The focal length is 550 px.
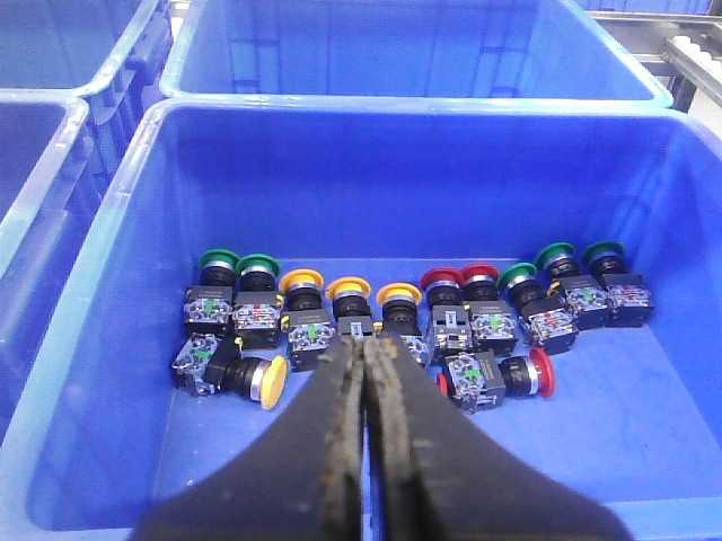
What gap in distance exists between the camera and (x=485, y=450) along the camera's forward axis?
0.07 m

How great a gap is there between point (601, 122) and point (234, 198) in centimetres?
30.5

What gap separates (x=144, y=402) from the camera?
0.34 meters

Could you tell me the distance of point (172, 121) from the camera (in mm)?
406

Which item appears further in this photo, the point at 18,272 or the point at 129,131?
the point at 129,131

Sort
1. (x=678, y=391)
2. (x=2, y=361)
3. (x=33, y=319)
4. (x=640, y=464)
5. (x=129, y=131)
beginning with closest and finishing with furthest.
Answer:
(x=2, y=361) → (x=33, y=319) → (x=640, y=464) → (x=678, y=391) → (x=129, y=131)

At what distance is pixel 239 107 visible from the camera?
0.41 m

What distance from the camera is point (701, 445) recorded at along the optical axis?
403 mm

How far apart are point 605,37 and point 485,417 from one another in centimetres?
40.5

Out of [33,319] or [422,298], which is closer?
[33,319]

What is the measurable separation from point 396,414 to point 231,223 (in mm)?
419

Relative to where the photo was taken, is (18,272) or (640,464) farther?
(640,464)

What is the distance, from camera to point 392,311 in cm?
44.9

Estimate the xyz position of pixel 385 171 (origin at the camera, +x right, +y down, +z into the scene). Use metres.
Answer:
(0.019, -0.061, 0.459)

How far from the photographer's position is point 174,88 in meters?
0.43

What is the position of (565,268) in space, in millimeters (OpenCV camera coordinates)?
(181, 21, 494)

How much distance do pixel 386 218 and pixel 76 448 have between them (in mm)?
310

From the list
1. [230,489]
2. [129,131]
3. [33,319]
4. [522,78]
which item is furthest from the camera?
[522,78]

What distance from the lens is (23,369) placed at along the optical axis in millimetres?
292

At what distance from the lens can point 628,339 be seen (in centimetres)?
47.5

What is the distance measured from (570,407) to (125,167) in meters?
0.36

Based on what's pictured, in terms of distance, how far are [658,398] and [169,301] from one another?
0.38 meters

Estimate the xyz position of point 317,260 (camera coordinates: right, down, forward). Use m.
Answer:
(-0.042, 0.015, 0.518)
